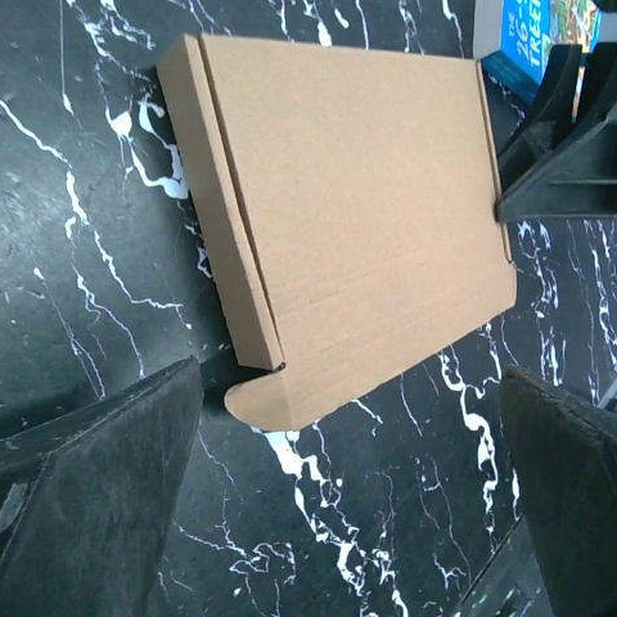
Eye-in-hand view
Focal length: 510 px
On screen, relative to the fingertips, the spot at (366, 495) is lower.
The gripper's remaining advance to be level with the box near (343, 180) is 4.5 inches.
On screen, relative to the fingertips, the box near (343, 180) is higher.
